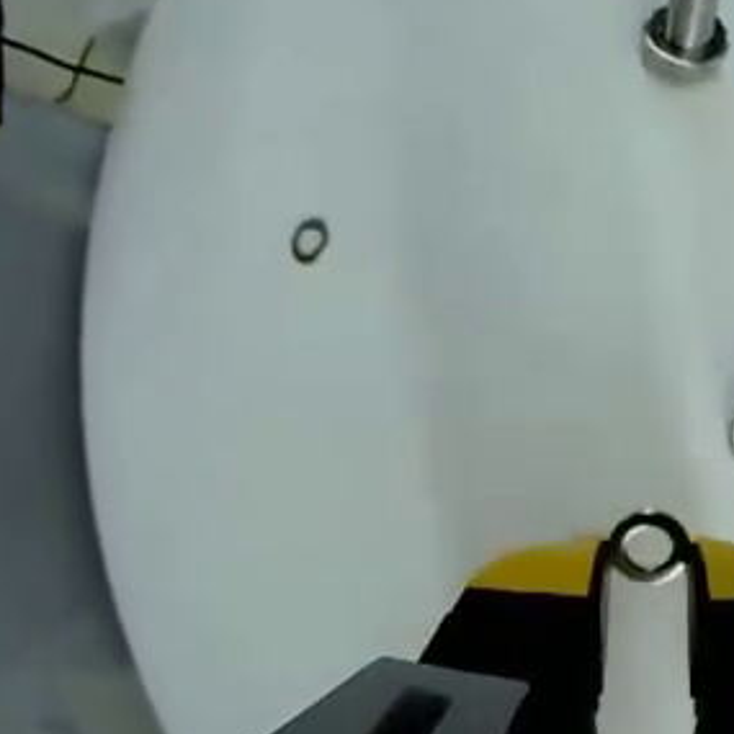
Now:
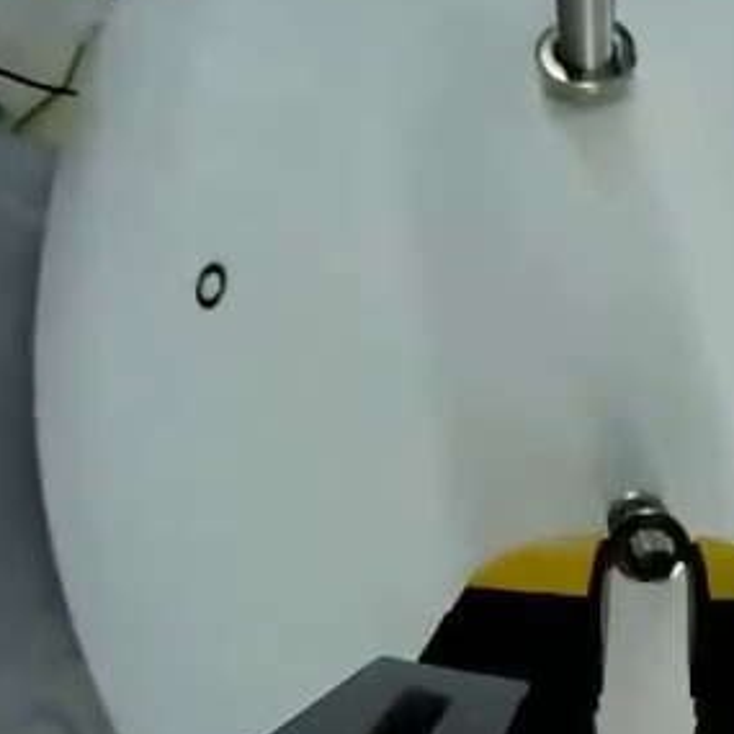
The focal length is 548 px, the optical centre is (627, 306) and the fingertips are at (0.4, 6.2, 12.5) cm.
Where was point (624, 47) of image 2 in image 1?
[718, 35]
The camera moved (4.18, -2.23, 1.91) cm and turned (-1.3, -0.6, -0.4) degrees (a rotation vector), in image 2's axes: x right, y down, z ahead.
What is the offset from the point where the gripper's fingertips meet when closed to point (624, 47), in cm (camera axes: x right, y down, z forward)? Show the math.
Match in image 1: (718, 35)
Lens distortion: too large to triangulate
Estimated depth ≈ 18.3 cm
Right of the camera ≈ -0.1 cm
Down from the camera ≈ -9.4 cm
From the fingertips = (right, down, depth) − fingertips = (-0.1, -9.4, 18.3) − (0.4, 6.2, 12.5) = (-0.5, -15.6, 5.8) cm
Between the fingers? no
